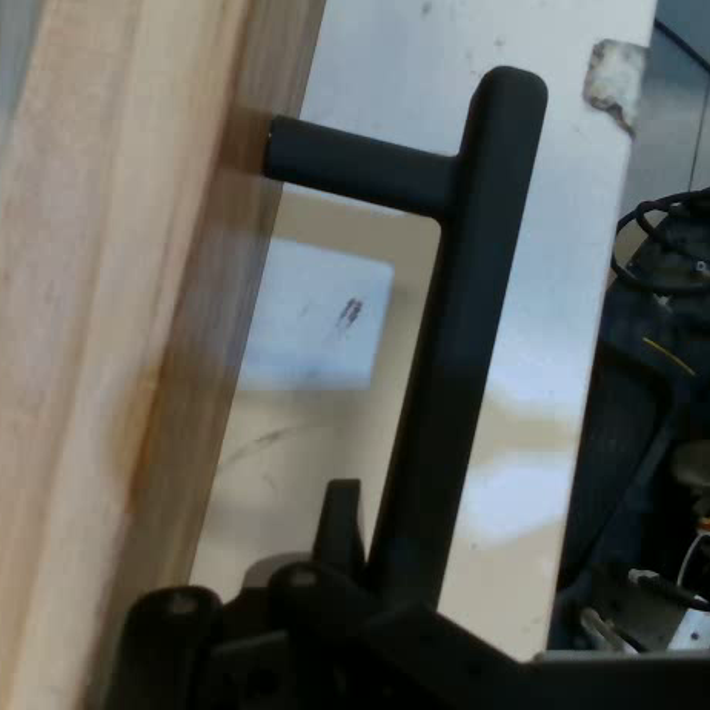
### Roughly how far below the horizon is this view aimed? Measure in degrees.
87

